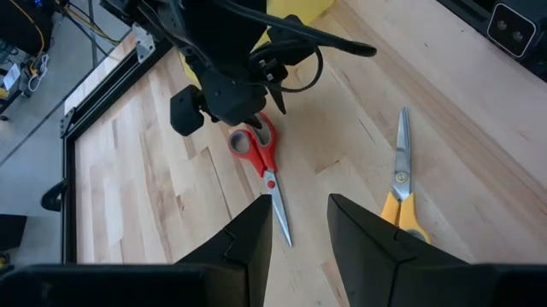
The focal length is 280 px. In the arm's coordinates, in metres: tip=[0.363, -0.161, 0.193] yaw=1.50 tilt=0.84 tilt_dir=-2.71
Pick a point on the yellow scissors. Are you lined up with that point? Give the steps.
Yellow scissors: at (400, 183)
Spot straight below the gripper: (384, 238)
Offset right in the image ≈ 0.023 m
Offset up in the image ≈ 0.053 m
Image right, in the arm's axes = (cos(yaw), sin(yaw)) = (cos(1.50), sin(1.50)) = (0.071, 0.997)
Image up, in the arm's axes = (-sin(yaw), cos(yaw)) = (-0.997, 0.071)
Move = offset right × image right + offset up × image up = 0.023 × (0.071, 0.997) + 0.053 × (-0.997, 0.071) = (-0.051, 0.027) m
Target = tip + move = (0.363, -0.161) + (-0.051, 0.027) = (0.312, -0.134) m
Length of the move = √((-0.051)² + 0.027²) = 0.058 m
Lined up (within 0.02 m)? 0.058 ≥ 0.02, so no
